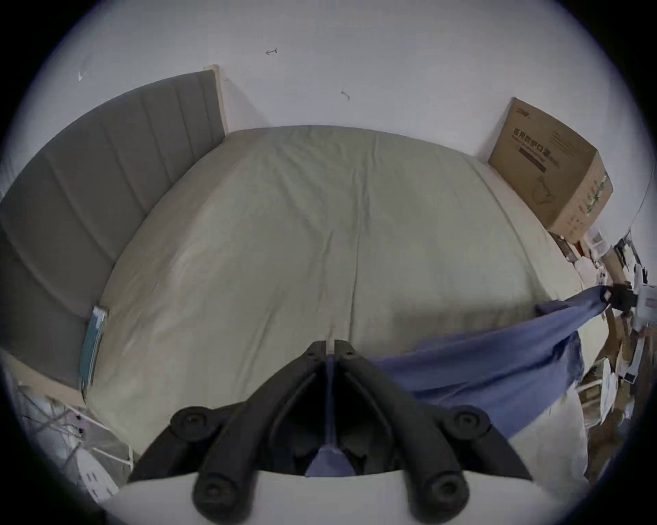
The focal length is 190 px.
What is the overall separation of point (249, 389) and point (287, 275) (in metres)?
0.17

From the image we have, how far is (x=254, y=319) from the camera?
0.788ft

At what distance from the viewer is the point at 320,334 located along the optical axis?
23.5cm

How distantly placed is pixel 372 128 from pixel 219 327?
1013mm

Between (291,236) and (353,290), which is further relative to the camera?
(291,236)

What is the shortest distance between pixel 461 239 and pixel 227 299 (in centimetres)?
46.3

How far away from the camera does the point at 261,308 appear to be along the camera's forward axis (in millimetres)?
251

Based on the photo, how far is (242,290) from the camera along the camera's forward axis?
0.26 meters

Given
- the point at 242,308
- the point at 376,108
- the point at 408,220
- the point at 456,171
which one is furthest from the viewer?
the point at 376,108

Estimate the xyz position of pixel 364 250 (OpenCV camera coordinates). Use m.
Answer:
(0.060, -0.023, 0.323)

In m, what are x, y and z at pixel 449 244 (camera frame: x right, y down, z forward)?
(0.246, -0.039, 0.348)

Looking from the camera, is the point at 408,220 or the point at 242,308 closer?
the point at 242,308

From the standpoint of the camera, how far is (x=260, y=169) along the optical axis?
48.0cm

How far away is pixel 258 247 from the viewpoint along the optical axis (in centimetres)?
31.3

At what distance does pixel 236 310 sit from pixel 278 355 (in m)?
0.09

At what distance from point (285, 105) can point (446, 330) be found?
3.377 ft

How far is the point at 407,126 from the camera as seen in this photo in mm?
768

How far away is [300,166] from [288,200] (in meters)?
0.17

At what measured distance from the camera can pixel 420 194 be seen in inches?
17.60

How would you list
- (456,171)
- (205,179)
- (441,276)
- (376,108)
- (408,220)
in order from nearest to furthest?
(441,276)
(408,220)
(205,179)
(456,171)
(376,108)

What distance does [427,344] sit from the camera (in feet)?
0.76

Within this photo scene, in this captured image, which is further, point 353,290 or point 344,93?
point 344,93

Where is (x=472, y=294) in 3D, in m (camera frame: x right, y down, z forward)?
(0.253, 0.054, 0.281)
